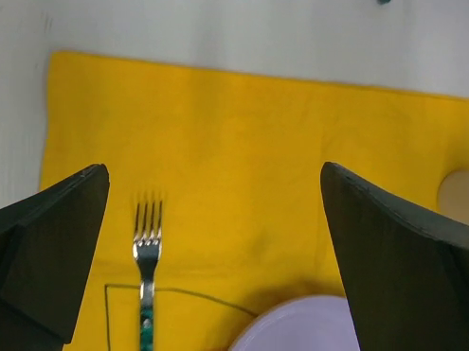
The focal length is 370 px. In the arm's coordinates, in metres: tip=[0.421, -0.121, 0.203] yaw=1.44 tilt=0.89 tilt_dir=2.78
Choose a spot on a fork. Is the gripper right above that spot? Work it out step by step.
Fork: at (147, 235)
Going straight down, the gripper lands at: (157, 143)
Gap right in the image ≈ -0.009 m
Gap up in the image ≈ -0.082 m
Image right, in the arm's axes = (cos(yaw), sin(yaw)) = (cos(1.44), sin(1.44)) = (0.130, 0.991)
Image up, in the arm's axes = (-sin(yaw), cos(yaw)) = (-0.991, 0.130)
Move = gap right × image right + gap up × image up = -0.009 × (0.130, 0.991) + (-0.082) × (-0.991, 0.130) = (0.080, -0.020) m
Goal = tip + move = (0.421, -0.121) + (0.080, -0.020) = (0.501, -0.141) m
Distance to move = √(0.080² + (-0.020)²) = 0.082 m
Lined up (within 0.02 m)? 0.082 ≥ 0.02, so no
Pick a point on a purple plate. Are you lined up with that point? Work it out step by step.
Purple plate: at (315, 323)
Going straight down, the gripper lands at: (157, 143)
Gap right in the image ≈ 0.157 m
Gap up in the image ≈ -0.185 m
Image right, in the arm's axes = (cos(yaw), sin(yaw)) = (cos(1.44), sin(1.44)) = (0.130, 0.991)
Image up, in the arm's axes = (-sin(yaw), cos(yaw)) = (-0.991, 0.130)
Move = gap right × image right + gap up × image up = 0.157 × (0.130, 0.991) + (-0.185) × (-0.991, 0.130) = (0.204, 0.132) m
Goal = tip + move = (0.421, -0.121) + (0.204, 0.132) = (0.625, 0.011) m
Distance to move = √(0.204² + 0.132²) = 0.243 m
Lined up (within 0.02 m)? 0.243 ≥ 0.02, so no
